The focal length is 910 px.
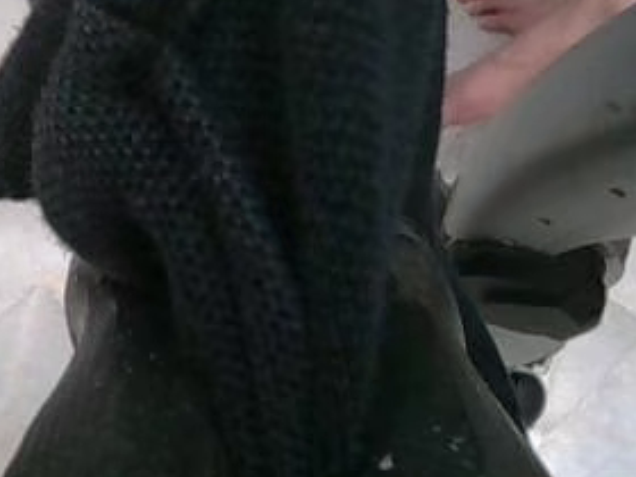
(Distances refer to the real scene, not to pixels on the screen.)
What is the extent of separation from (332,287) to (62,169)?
0.066 feet

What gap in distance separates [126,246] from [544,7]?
900 millimetres

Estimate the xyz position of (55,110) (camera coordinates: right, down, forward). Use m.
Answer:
(-0.018, -0.009, 0.060)

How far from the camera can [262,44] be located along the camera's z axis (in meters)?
0.061

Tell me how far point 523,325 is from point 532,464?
42.1 centimetres

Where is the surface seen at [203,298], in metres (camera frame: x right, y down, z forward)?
(-0.008, 0.004, 0.060)

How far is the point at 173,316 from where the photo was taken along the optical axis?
2.43 inches

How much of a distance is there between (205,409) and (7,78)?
0.031 m

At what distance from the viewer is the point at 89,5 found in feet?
0.192

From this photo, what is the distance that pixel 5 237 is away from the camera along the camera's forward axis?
2.501 feet

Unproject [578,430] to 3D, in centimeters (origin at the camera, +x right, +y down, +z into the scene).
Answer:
(21.2, 16.1, 80.7)

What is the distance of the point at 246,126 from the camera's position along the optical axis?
0.200ft

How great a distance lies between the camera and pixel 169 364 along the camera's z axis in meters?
0.062

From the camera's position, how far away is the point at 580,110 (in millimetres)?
367

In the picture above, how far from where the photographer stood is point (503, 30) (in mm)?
926

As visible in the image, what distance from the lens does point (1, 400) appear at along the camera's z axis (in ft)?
2.367

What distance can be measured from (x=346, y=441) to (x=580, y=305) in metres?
0.404
